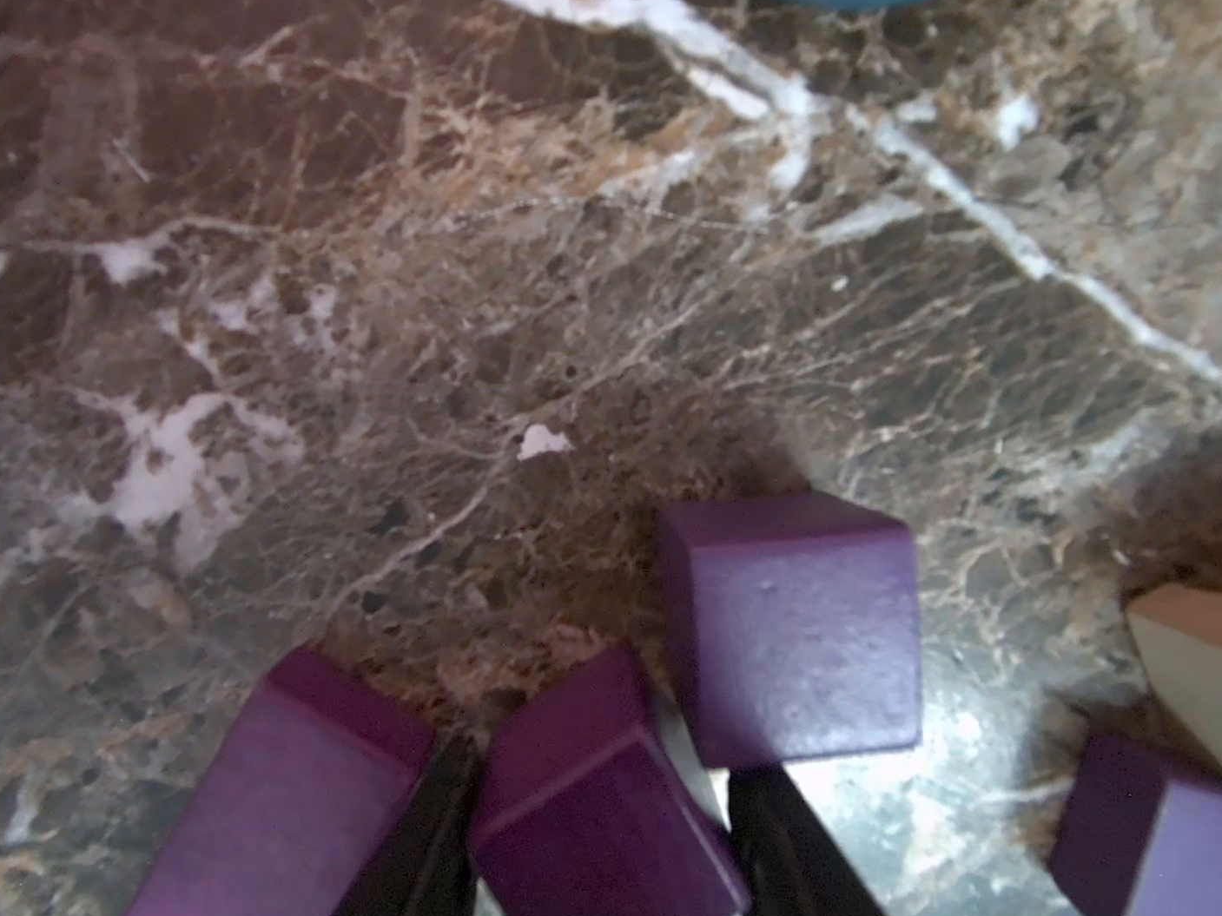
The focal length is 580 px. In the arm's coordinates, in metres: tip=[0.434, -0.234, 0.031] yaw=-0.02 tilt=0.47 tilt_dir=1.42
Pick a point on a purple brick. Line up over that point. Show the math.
Purple brick: pixel (597, 840)
Going straight down, the gripper lands at: (603, 763)
Gap right in the image ≈ -0.002 m
Gap up in the image ≈ 0.001 m
Image right, in the arm's axes = (cos(yaw), sin(yaw)) = (cos(-0.02), sin(-0.02)) = (1.000, -0.020)
Image up, in the arm's axes = (-sin(yaw), cos(yaw)) = (0.020, 1.000)
Move = gap right * image right + gap up * image up = -0.002 * (1.000, -0.020) + 0.001 * (0.020, 1.000) = (-0.002, 0.001) m
New position = tip + move = (0.434, -0.234) + (-0.002, 0.001) = (0.432, -0.233) m
Distance to move = sqrt((-0.002)^2 + 0.001^2) = 0.002 m
Lined up to begin with (within 0.02 m)? 0.002 < 0.02, so yes
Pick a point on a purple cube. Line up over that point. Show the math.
Purple cube: pixel (301, 793)
Going straight down, the gripper lands at: (603, 763)
Gap right in the image ≈ -0.047 m
Gap up in the image ≈ -0.001 m
Image right, in the arm's axes = (cos(yaw), sin(yaw)) = (cos(-0.02), sin(-0.02)) = (1.000, -0.020)
Image up, in the arm's axes = (-sin(yaw), cos(yaw)) = (0.020, 1.000)
Move = gap right * image right + gap up * image up = -0.047 * (1.000, -0.020) + (-0.001) * (0.020, 1.000) = (-0.047, 0.000) m
New position = tip + move = (0.434, -0.234) + (-0.047, 0.000) = (0.387, -0.234) m
Distance to move = sqrt((-0.047)^2 + 0.000^2) = 0.047 m
Lined up to begin with (within 0.02 m)? 0.047 >= 0.02, so no
